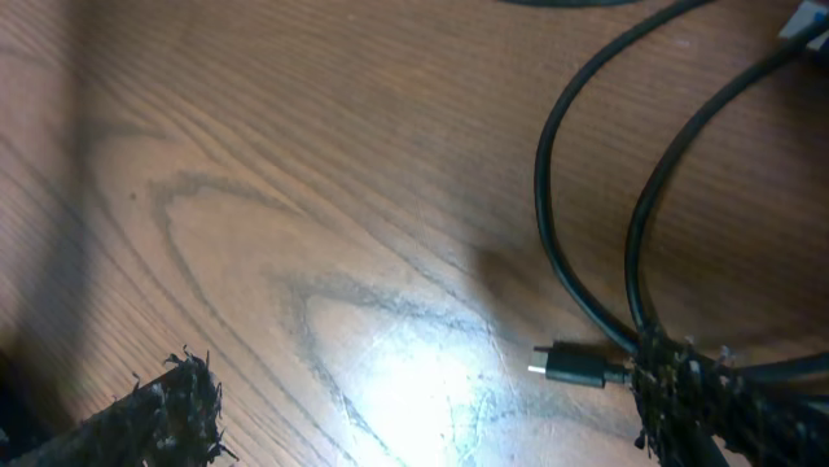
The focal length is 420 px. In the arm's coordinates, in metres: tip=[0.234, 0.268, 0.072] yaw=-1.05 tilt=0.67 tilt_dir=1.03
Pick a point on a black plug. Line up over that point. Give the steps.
Black plug: at (578, 366)
Going straight down, the gripper lands at: (484, 344)
Gap right in the picture ≈ 0.036 m
Gap up in the picture ≈ -0.006 m
Picture right, in the arm's axes = (cos(yaw), sin(yaw)) = (cos(-1.05), sin(-1.05)) = (0.498, -0.867)
Picture up, in the arm's axes = (-sin(yaw), cos(yaw)) = (0.867, 0.498)
Move = gap right × picture right + gap up × picture up = 0.036 × (0.498, -0.867) + (-0.006) × (0.867, 0.498) = (0.013, -0.034) m
Goal = tip + move = (0.234, 0.268) + (0.013, -0.034) = (0.247, 0.234) m
Length of the move = √(0.013² + (-0.034)²) = 0.036 m
Lined up to begin with (within 0.02 m)? 0.036 ≥ 0.02, so no
